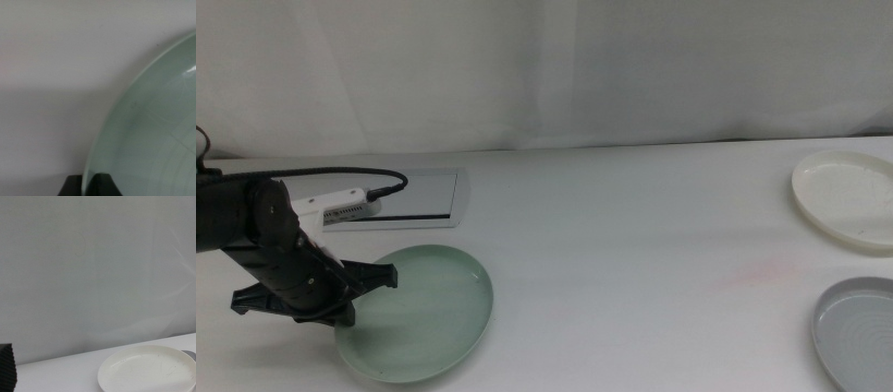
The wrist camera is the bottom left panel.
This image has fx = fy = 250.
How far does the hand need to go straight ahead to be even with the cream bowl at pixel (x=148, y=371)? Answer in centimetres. 30.7 cm.
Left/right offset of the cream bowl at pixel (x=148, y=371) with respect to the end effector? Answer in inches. Right: 2.9 in.
